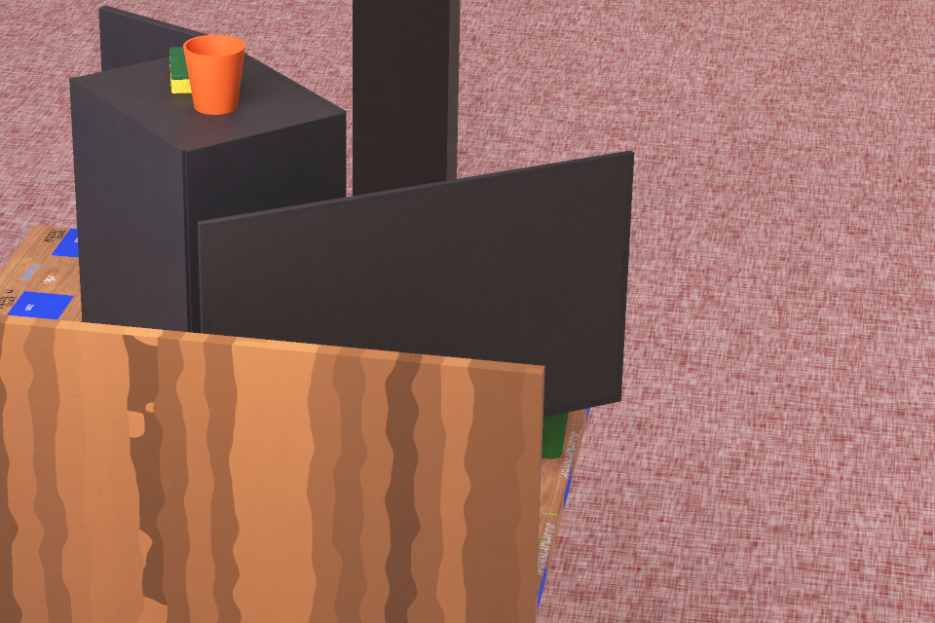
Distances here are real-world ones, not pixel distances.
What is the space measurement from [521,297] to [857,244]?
2.56 m

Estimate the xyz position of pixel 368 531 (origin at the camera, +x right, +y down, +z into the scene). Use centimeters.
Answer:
(-11.2, 24.9, 289.1)

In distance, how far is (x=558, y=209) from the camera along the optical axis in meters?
3.09

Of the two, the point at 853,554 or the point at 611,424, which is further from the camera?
the point at 611,424

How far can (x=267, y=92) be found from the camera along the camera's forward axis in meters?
3.18

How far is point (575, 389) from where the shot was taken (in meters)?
3.22

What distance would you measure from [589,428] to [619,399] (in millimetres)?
1553

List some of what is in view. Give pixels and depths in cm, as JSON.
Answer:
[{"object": "cup", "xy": [214, 72], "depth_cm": 308.4}]

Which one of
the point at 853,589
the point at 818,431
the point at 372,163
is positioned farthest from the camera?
the point at 372,163

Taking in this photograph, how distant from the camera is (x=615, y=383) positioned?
323.8cm

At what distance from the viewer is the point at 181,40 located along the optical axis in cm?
337.9

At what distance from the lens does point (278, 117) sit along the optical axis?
3114mm

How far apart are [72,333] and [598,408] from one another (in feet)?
7.06

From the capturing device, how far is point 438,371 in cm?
278.5

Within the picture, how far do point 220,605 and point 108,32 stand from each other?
2.916 feet

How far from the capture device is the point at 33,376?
9.428 ft

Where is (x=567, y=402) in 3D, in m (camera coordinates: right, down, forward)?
(0.125, 0.114, 3.219)

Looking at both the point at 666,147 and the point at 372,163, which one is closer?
the point at 372,163
